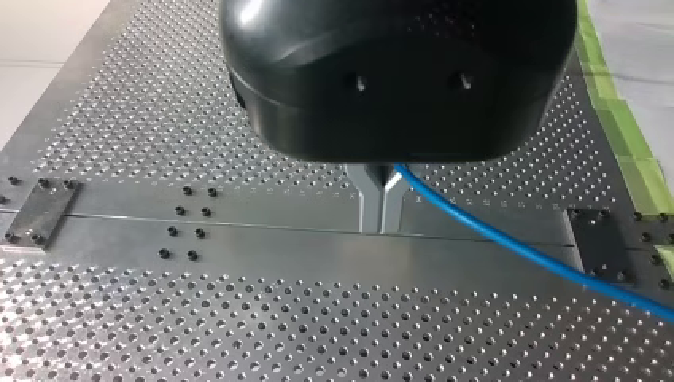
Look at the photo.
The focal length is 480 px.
### how far away is the surface at (x=352, y=285) from the camera in this shot
(in mm)
501 millimeters.

### How far is the surface at (x=592, y=317) to the surface at (x=425, y=293)? (in mm)
165 millimeters.

### Measure the straight-line distance from the surface at (x=352, y=285) to the surface at (x=145, y=250). (in mm)
227 millimeters.

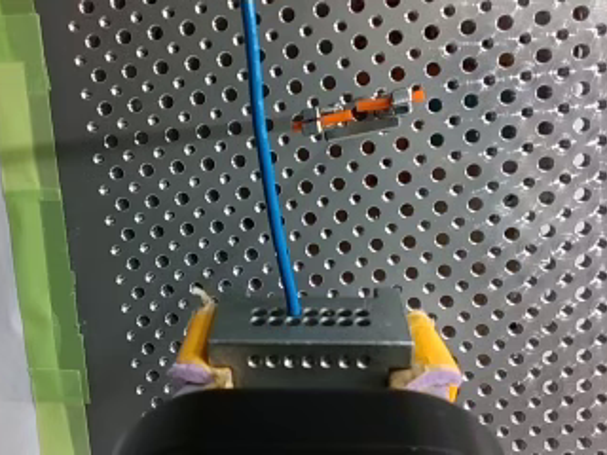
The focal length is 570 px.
### how far away is the surface at (x=399, y=247) from the camera in this shot
(in mm)
353 millimeters.

### How far is the surface at (x=562, y=309) to the surface at (x=399, y=247)? (in mm)
108 millimeters.

### Measure the straight-line distance from the surface at (x=171, y=143) to the surface at (x=465, y=76). (in mm)
180 millimeters.

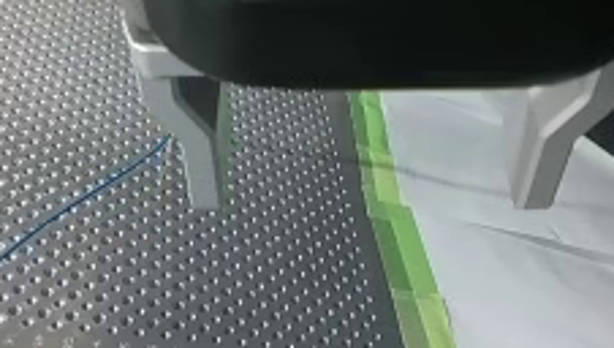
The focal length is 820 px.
### how far away is the surface at (x=357, y=186) from the camera in this shot
(in mm)
847 millimeters.

### How far is the surface at (x=411, y=134) to the surface at (x=91, y=55)? (in mm)
371 millimeters.

### Measure the straight-line distance from the surface at (x=177, y=218) to the surface at (x=512, y=286). (in mm)
334 millimeters.

